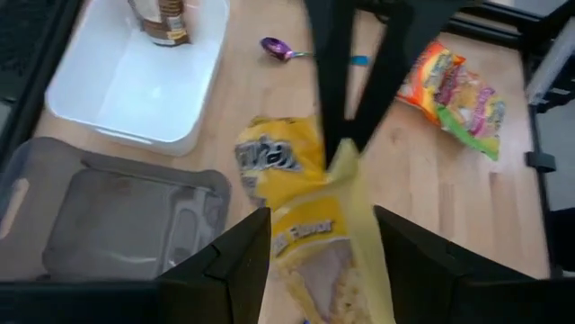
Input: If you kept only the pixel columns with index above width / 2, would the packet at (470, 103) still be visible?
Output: yes
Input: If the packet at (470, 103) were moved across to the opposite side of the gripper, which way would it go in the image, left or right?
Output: left
